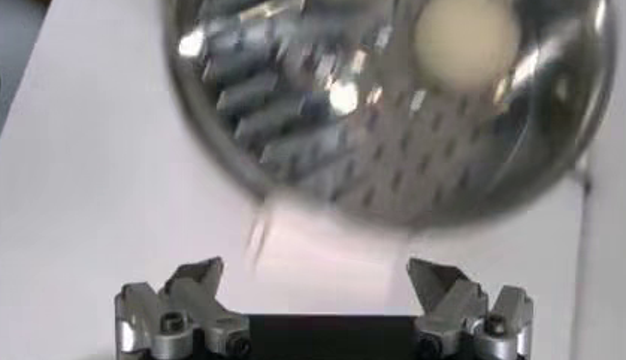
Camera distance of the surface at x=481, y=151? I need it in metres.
I'd estimate 0.373 metres.
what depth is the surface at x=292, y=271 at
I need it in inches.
Approximately 11.1 inches.
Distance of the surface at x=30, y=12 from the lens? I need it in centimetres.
It's roughly 96.6 centimetres from the lens.
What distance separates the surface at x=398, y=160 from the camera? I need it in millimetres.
It's about 360 millimetres away.
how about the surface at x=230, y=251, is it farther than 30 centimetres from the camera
yep
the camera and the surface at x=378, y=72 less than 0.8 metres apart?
yep
